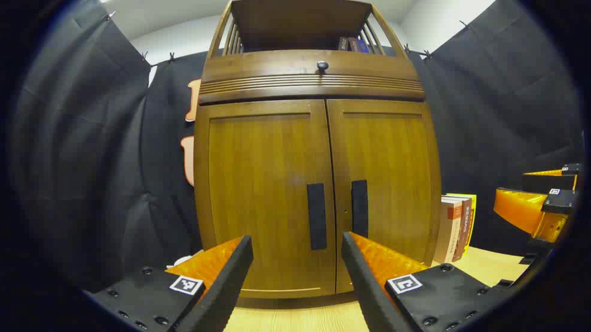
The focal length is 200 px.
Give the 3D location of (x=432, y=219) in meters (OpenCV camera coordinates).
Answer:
(0.354, 0.168, 0.386)

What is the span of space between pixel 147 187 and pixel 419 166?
1.286 m

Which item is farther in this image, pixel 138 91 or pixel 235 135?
pixel 138 91

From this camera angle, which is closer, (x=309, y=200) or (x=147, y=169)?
(x=309, y=200)

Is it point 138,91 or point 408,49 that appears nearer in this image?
point 138,91

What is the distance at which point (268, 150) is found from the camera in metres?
0.384

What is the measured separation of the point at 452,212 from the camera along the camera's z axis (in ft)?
1.440

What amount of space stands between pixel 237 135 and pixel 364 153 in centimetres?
27.5

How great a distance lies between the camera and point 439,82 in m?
0.992

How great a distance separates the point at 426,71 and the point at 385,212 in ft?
4.625

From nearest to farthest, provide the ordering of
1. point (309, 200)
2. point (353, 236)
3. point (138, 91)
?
point (353, 236), point (309, 200), point (138, 91)

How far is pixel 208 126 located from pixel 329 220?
341 millimetres

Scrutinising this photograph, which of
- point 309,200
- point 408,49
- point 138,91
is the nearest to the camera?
point 309,200

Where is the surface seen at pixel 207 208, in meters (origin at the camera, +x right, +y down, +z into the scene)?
(-0.184, 0.103, 0.362)

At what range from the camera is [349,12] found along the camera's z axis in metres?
0.552

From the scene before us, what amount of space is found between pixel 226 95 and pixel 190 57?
3.653ft

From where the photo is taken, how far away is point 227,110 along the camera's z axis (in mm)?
381

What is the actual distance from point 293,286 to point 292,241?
15.2 centimetres

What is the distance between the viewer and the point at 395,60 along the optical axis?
0.410m

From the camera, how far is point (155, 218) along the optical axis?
0.875 m

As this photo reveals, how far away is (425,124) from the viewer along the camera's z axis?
396 millimetres

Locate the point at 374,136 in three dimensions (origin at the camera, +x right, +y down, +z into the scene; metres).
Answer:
(0.176, -0.072, 0.395)

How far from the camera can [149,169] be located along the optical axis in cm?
90.3
